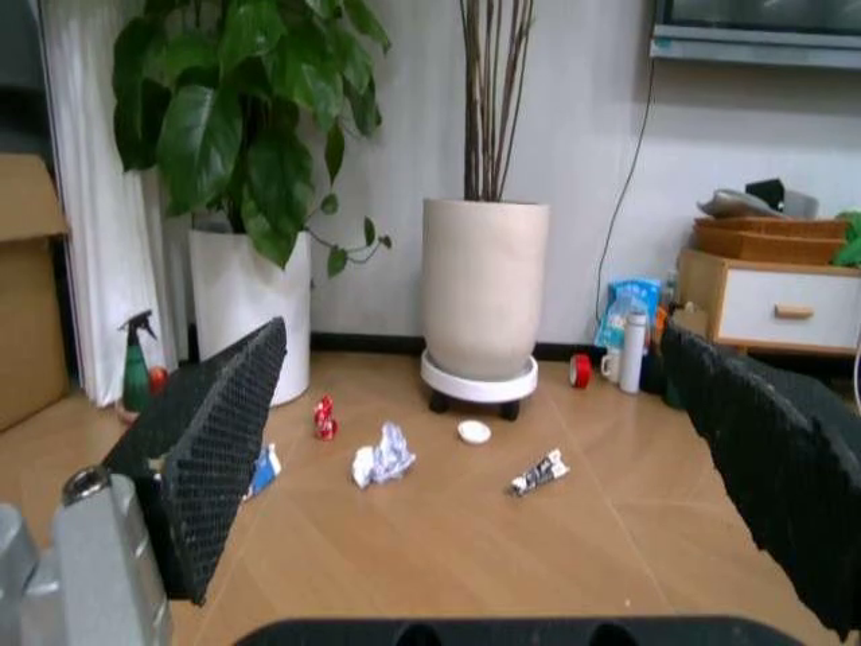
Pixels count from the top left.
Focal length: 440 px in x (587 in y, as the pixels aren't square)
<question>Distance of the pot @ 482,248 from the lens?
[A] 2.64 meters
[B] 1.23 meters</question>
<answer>[B]</answer>
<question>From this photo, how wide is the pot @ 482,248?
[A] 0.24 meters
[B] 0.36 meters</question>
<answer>[B]</answer>
